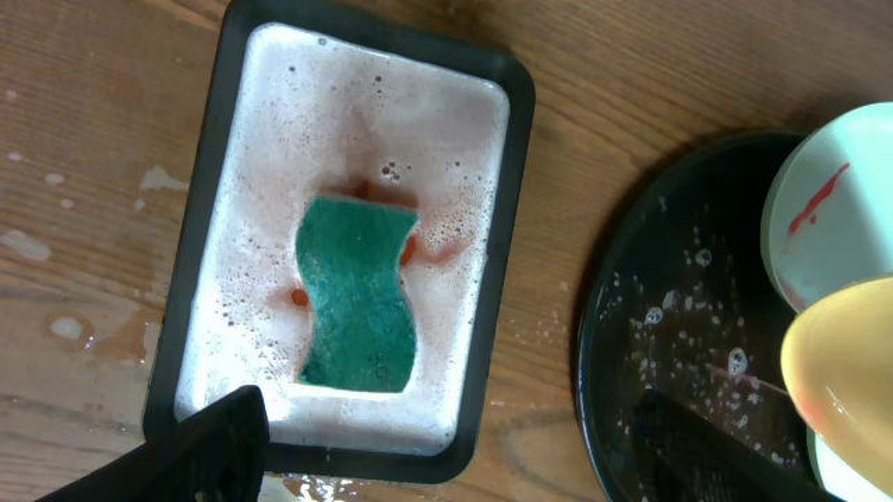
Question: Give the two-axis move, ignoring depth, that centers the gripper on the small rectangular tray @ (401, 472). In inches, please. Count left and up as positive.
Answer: (1.2, -6.9)

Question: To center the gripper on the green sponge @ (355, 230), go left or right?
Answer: left

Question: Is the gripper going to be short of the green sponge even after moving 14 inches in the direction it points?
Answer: no

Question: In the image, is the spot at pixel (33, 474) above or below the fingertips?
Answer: below

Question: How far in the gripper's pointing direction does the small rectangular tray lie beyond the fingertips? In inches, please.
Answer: 4.8

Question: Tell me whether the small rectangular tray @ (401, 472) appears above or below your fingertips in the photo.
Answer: below

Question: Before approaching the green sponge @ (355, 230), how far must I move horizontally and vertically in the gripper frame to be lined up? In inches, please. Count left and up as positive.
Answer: (2.3, -1.5)

